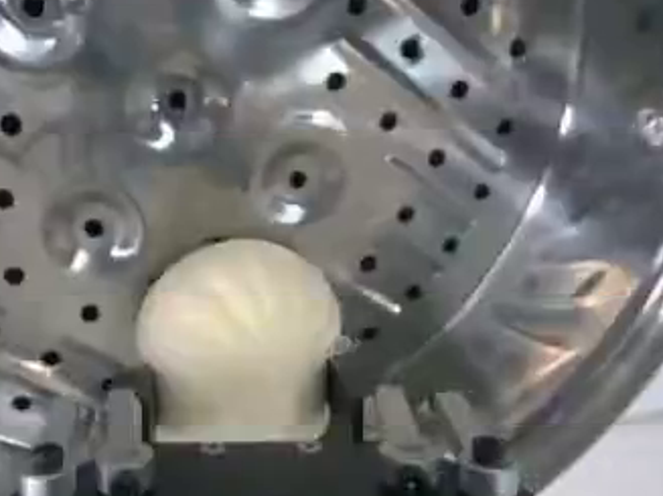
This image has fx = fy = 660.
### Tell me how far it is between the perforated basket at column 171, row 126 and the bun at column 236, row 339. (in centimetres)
I get 7.2 cm.

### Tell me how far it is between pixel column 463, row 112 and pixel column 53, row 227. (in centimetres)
I get 14.6 cm.

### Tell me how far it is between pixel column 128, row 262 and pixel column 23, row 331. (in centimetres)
I get 4.5 cm.

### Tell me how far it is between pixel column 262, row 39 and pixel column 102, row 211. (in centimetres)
I get 7.6 cm.

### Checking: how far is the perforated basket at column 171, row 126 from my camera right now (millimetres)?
It's about 205 mm away.

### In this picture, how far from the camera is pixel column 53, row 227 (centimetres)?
It's roughly 20.6 cm from the lens.

